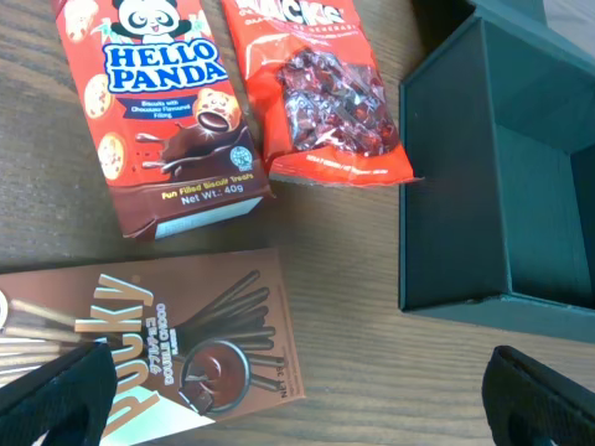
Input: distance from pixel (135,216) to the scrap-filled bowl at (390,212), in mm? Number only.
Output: No scrap-filled bowl in this image.
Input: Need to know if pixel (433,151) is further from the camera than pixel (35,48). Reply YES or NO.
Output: YES.
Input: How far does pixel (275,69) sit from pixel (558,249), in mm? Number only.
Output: 278
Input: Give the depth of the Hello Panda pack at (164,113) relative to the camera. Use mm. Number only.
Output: 192
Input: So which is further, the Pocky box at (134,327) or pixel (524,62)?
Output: pixel (524,62)
